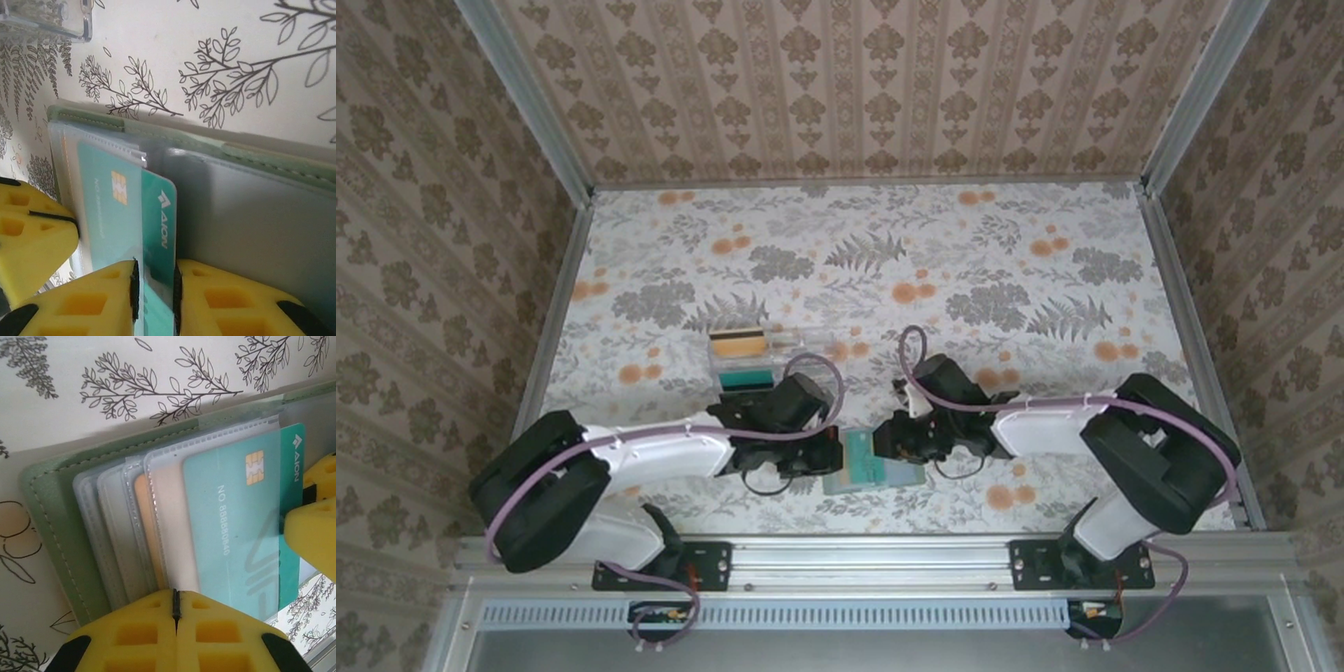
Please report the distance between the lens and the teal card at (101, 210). 10.8 centimetres
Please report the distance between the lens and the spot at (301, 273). 7.1 centimetres
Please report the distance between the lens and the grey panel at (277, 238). 7.2 centimetres
